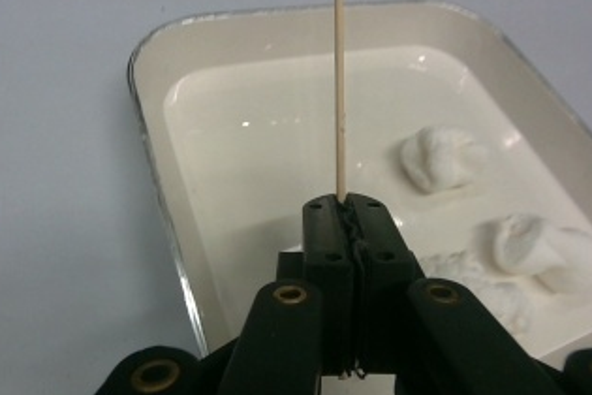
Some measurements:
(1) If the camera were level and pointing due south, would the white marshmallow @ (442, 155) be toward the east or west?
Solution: west
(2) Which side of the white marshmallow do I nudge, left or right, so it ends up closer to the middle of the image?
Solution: right
